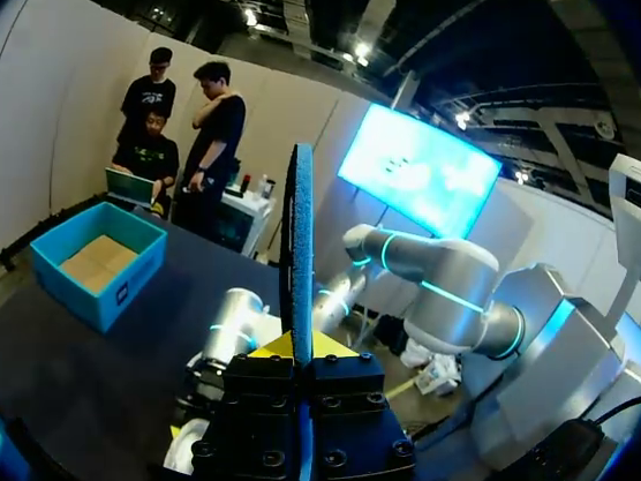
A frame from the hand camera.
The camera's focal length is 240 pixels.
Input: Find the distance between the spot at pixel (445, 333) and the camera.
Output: 32.6 cm
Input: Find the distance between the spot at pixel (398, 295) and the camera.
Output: 242.9 cm
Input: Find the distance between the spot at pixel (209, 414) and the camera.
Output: 34.7 cm
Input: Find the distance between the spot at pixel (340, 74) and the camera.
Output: 482.9 cm
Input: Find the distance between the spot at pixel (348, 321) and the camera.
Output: 235.4 cm
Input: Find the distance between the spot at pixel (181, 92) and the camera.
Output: 190.7 cm
